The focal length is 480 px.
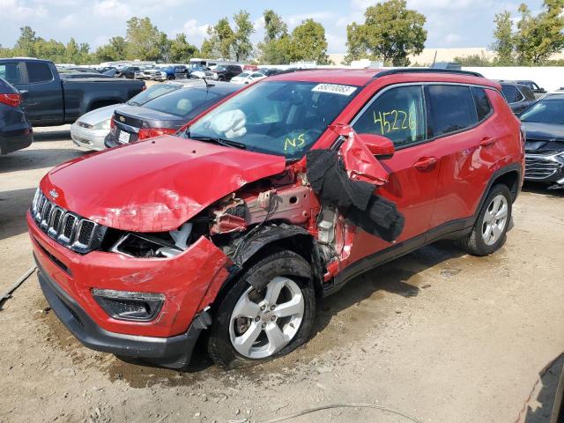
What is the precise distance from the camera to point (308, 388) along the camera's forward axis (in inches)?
116

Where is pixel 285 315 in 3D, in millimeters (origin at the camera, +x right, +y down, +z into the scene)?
(20, 675, 3117)

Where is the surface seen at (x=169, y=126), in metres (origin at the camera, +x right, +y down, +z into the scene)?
(-1.63, -1.23, 6.98)

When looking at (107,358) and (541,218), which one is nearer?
(107,358)

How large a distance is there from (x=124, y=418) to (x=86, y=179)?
1412mm

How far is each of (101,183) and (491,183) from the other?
144 inches

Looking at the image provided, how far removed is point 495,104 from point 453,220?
1397 millimetres

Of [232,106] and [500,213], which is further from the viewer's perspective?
[500,213]

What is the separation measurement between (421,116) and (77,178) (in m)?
2.70

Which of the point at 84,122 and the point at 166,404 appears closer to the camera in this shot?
the point at 166,404

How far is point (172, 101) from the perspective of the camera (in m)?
7.80

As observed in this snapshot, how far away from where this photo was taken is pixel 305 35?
6209 cm

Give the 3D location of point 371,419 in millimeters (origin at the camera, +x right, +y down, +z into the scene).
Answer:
(504, 1170, 2717)

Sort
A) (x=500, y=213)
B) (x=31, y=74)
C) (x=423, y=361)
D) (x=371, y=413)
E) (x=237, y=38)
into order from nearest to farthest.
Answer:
(x=371, y=413)
(x=423, y=361)
(x=500, y=213)
(x=31, y=74)
(x=237, y=38)

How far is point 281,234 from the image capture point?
2.91 meters

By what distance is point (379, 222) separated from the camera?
10.6ft

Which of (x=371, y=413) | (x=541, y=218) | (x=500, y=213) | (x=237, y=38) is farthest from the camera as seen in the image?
(x=237, y=38)

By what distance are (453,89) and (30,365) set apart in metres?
4.06

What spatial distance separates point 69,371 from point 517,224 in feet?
18.7

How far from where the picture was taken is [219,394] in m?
2.87

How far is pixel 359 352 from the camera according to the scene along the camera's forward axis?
11.0ft

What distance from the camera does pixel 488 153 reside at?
4609mm

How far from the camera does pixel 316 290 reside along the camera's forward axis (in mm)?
3393
